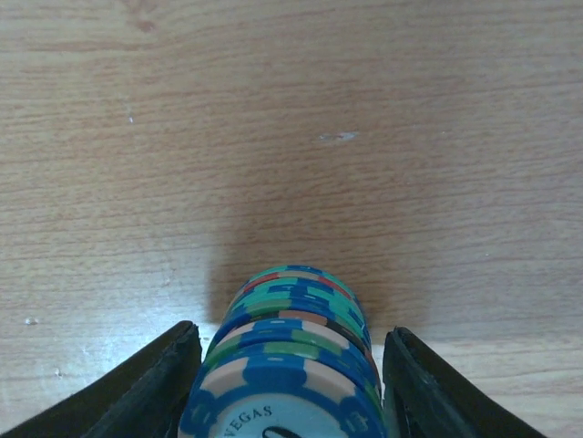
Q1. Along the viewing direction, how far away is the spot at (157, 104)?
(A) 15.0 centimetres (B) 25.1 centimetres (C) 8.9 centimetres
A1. C

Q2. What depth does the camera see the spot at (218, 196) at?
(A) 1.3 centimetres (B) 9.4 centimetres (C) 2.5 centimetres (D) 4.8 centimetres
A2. B

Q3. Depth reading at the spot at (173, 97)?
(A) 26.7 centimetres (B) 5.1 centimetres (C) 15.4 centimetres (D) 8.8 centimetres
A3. D

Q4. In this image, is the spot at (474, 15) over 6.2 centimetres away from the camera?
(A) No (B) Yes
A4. B

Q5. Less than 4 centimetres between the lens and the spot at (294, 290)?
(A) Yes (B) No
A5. B

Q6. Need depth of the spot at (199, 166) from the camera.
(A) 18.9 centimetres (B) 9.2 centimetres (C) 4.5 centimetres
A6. B

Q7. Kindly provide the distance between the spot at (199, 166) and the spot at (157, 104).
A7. 1.8 centimetres.

